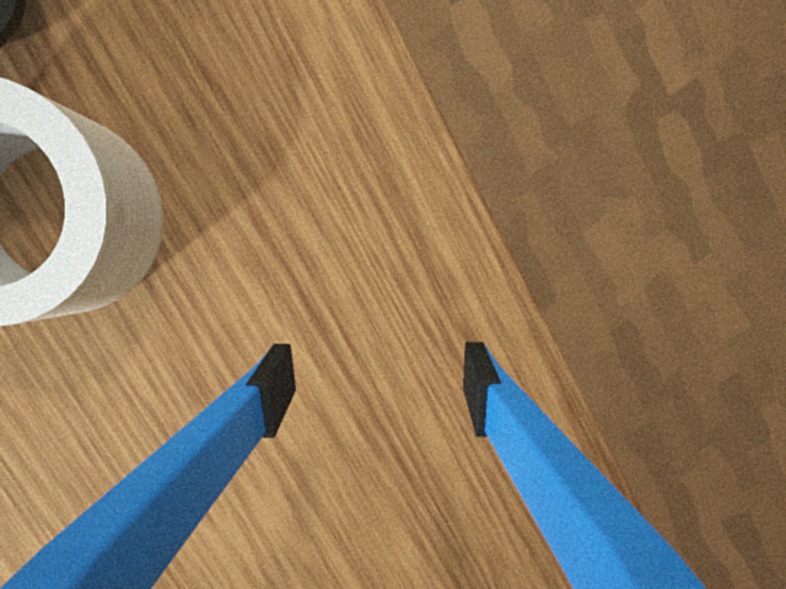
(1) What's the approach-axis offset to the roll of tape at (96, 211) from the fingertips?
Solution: ~1.4 inches
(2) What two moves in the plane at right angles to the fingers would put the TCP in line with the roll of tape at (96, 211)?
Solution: 5.1 inches to the left; 2.2 inches up
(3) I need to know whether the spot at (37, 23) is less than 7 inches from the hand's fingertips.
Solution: No
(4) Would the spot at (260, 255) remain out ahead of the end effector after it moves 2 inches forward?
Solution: Yes
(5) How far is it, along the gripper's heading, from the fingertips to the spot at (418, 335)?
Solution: ~3.0 inches
